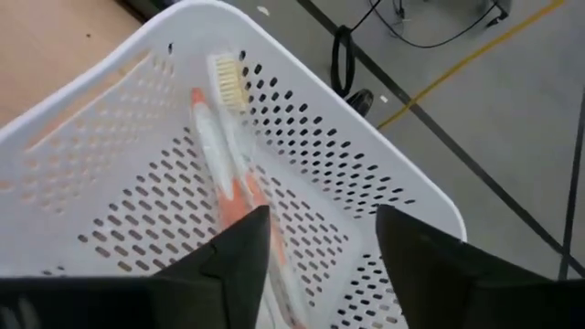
Question: How far should you strafe to line up with the toothbrush seen at (x=224, y=65)? A rough figure will do.
Answer: 2 inches to the left

Question: What's the along-axis gap between the gripper tips and the white basket seen at (x=108, y=196)? A rough figure will do.
Answer: 2 inches

Question: Does the white basket seen at (x=108, y=196) appear on the right-hand side relative to the gripper?
Answer: no

